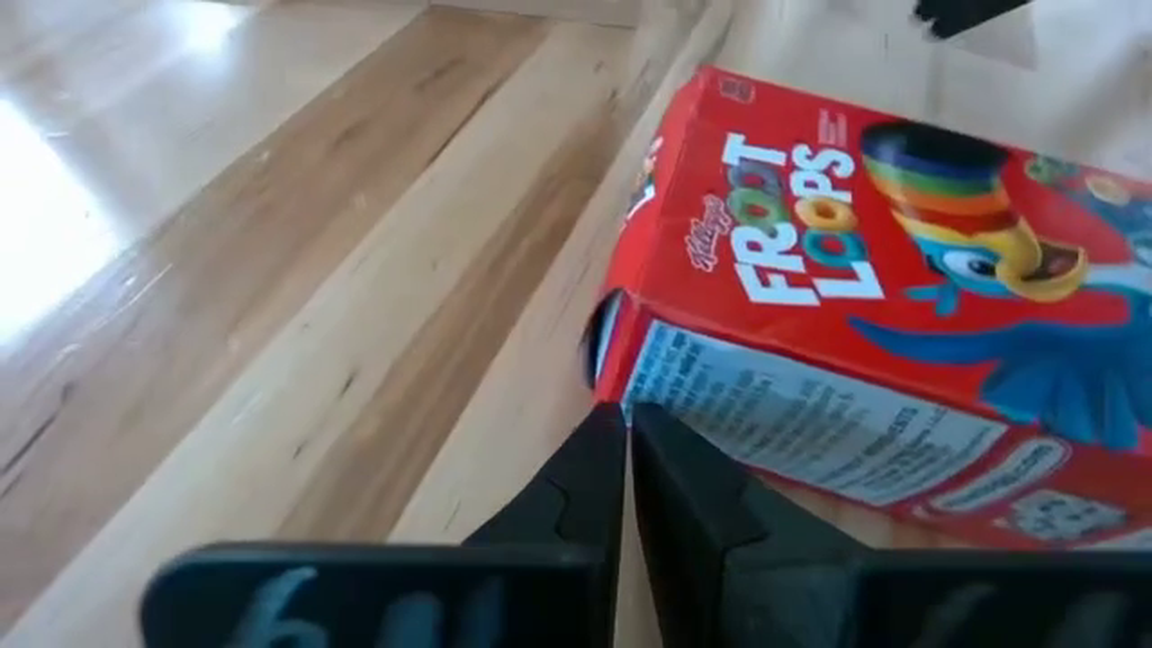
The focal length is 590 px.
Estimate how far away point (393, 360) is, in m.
0.12
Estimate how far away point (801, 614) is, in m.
0.04
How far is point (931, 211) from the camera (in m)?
0.11
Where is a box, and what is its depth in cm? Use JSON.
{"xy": [877, 303], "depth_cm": 9.2}
